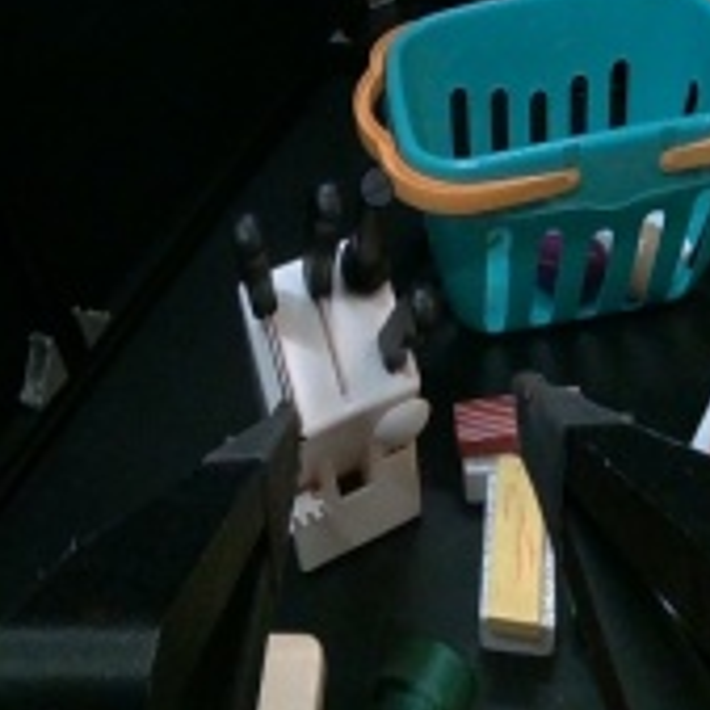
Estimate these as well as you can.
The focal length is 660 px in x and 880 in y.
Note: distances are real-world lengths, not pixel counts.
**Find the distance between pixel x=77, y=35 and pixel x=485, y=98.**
11.5 inches

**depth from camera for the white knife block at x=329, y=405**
11.4 inches

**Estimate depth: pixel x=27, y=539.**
16.2 inches

